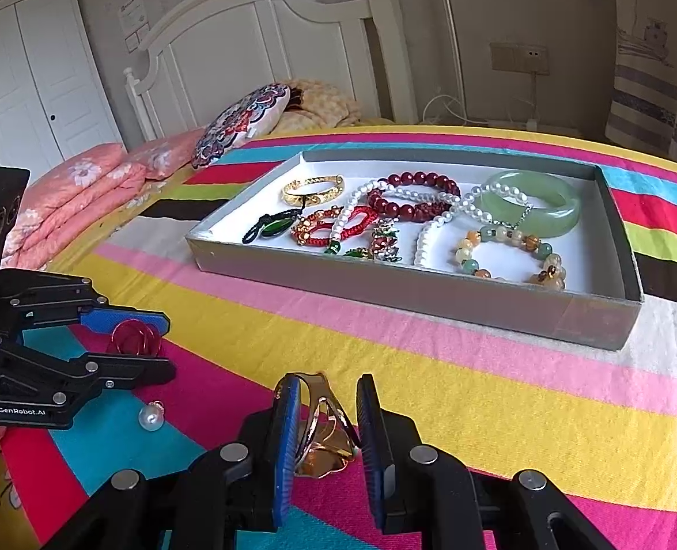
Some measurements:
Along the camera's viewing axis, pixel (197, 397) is 17.1 cm out.
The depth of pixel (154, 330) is 20.0 cm.
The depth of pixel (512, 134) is 39.5 cm.
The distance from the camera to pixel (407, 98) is 102.0 cm.
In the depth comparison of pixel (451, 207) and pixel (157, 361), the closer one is pixel (157, 361).
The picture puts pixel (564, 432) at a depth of 11.4 cm.
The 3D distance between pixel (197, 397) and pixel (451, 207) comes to 20.6 cm.
